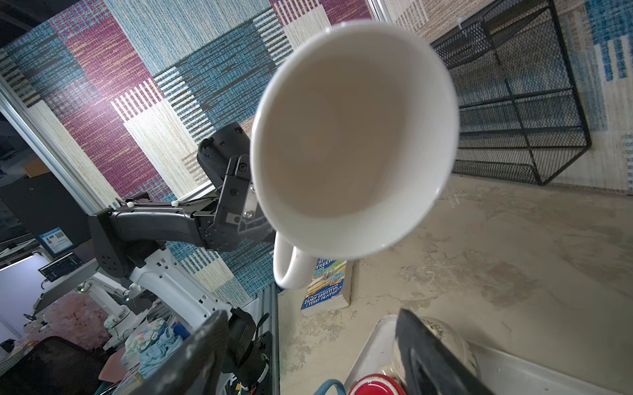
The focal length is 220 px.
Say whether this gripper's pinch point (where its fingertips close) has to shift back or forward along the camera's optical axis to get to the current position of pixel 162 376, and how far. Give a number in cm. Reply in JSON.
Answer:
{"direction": "back", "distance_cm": 3.4}

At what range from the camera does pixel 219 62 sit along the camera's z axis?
65.7 cm

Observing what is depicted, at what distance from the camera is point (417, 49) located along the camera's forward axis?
7.6 cm

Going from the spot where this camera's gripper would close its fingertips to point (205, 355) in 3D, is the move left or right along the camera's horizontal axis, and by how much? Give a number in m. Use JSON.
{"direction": "left", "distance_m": 0.034}

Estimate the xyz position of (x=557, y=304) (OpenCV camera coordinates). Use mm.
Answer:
(349, 146, 316)

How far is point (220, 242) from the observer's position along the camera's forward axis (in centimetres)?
31.4

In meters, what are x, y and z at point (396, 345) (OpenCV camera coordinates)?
(0.113, 0.191, 0.301)

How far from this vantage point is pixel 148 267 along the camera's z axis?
0.41 metres

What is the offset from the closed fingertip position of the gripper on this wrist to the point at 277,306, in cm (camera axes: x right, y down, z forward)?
(-10.8, 27.1, 58.5)

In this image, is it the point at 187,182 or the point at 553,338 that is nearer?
the point at 553,338

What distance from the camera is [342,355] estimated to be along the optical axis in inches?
16.94

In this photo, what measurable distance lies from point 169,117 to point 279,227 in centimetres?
74.2

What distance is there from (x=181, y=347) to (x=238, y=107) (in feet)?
2.34

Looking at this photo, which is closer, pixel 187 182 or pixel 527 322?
pixel 527 322

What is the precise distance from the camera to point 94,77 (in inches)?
24.03

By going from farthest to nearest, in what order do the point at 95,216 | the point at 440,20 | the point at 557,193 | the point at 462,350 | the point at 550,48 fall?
the point at 440,20, the point at 557,193, the point at 550,48, the point at 95,216, the point at 462,350

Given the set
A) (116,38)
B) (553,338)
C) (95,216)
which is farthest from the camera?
(116,38)

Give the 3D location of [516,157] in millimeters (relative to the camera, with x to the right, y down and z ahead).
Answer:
(495, -85, 540)

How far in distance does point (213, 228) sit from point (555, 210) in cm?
63.2

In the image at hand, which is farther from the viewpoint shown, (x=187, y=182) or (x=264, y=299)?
(x=264, y=299)

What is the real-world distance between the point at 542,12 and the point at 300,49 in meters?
0.54

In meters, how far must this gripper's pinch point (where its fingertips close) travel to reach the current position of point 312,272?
0.02

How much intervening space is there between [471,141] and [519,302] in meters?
0.45

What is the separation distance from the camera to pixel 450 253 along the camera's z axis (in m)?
0.49

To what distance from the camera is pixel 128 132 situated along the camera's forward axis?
648 mm

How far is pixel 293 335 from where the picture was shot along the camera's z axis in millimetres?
542

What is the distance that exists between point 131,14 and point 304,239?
33.35 inches
